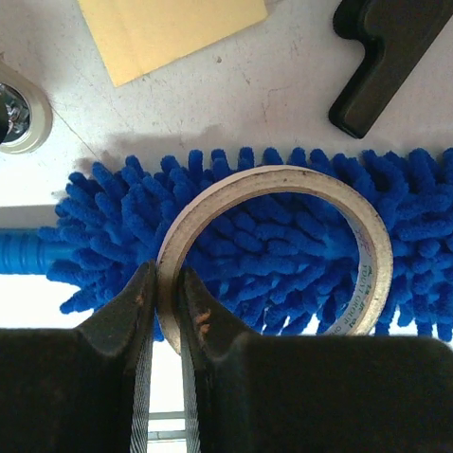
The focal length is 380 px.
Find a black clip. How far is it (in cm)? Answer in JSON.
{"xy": [397, 28], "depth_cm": 15.5}
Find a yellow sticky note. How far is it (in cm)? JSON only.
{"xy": [140, 33], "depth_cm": 17.0}
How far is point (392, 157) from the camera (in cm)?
17.6
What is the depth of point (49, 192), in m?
0.20
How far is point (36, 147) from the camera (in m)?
0.19
